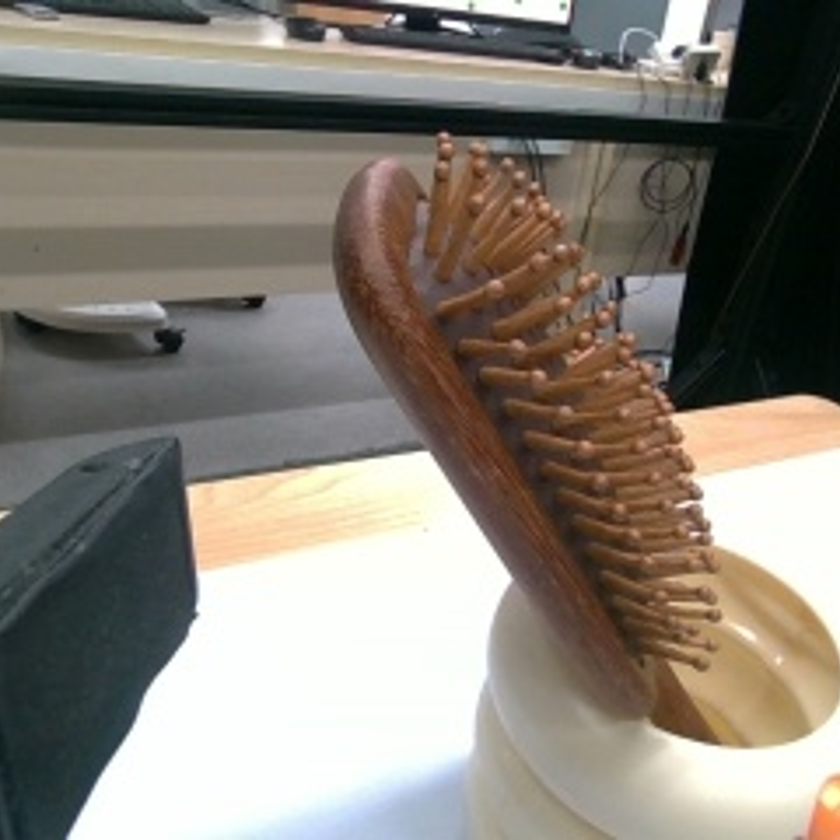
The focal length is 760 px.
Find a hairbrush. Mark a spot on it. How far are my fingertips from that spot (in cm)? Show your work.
Where the fingertips would meet: at (528, 470), depth: about 11.4 cm
Hairbrush: at (537, 407), depth: about 12.7 cm
Forward = object depth - fingertip depth = 12.7 - 11.4 = 1.3 cm
Right of the fingertips: about 0.3 cm
Down from the fingertips: about -1.0 cm
Straight-line distance = sqrt(forward^2 + right^2 + down^2) = sqrt(1.3^2 + 0.3^2 + (-1.0)^2) = 1.7 cm
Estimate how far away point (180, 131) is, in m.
1.180
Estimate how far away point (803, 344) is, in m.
1.483
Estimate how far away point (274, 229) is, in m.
1.329
